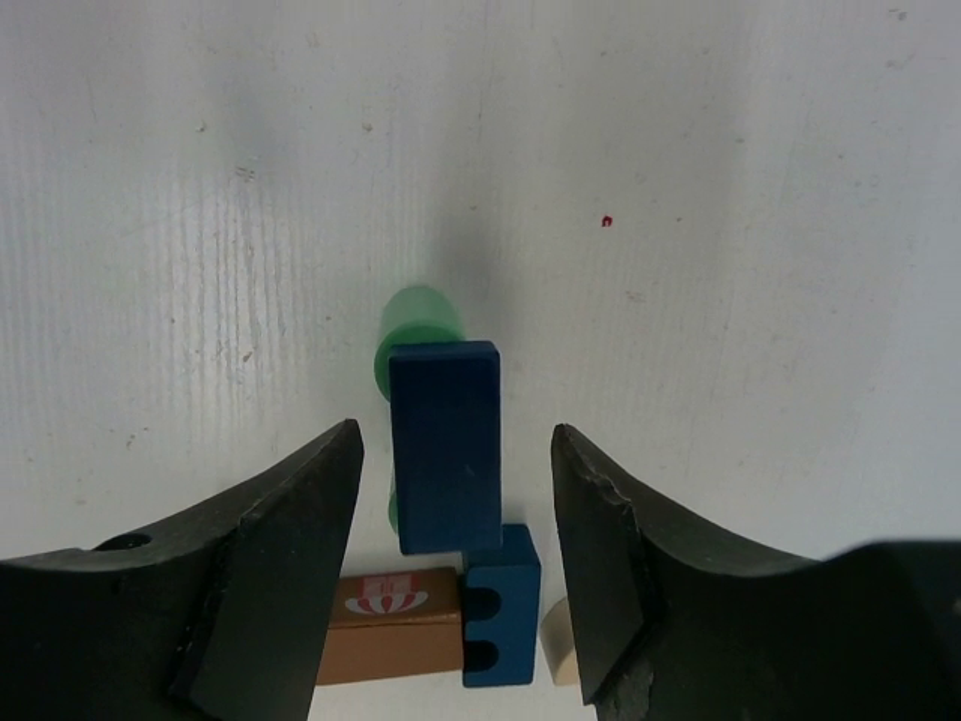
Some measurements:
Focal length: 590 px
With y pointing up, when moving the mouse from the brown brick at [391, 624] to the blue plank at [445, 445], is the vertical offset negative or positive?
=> positive
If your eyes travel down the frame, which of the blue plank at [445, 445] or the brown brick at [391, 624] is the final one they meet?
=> the brown brick
